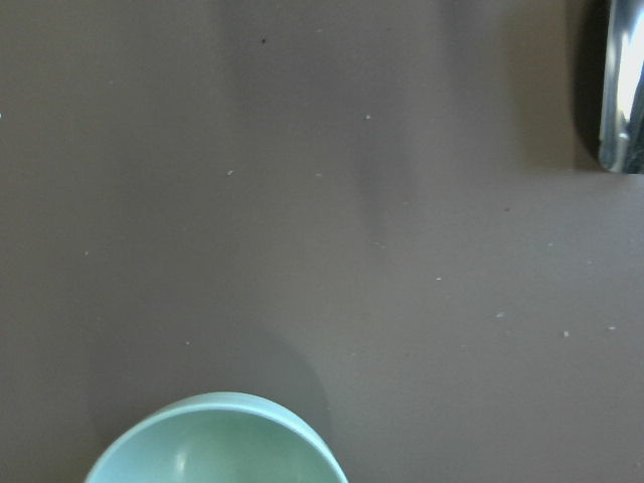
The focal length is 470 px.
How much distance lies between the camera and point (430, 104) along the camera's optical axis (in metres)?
0.265

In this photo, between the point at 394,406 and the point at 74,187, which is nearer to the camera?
the point at 74,187

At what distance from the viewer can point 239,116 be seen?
0.258 metres

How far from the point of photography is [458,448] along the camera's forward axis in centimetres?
28.6

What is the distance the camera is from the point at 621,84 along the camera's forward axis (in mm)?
248

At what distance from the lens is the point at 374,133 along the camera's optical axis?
0.264 meters

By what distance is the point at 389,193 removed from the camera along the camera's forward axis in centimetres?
26.8

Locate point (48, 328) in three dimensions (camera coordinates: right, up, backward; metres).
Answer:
(-0.155, -0.050, -0.262)

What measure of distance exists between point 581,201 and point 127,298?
0.887 feet

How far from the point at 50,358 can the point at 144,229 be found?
0.091 metres

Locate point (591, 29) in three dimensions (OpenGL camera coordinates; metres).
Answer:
(0.154, 0.121, -0.267)

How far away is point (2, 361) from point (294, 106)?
219 mm

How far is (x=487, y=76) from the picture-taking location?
0.265 metres

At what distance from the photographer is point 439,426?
28.4 centimetres

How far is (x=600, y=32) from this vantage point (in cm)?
26.7

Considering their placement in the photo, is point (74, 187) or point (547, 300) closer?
point (74, 187)

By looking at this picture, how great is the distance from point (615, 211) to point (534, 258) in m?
0.056

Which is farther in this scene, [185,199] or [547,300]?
[547,300]

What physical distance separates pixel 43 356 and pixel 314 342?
154mm

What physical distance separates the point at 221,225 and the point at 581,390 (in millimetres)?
241

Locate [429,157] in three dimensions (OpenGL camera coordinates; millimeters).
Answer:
(61, 48, -268)
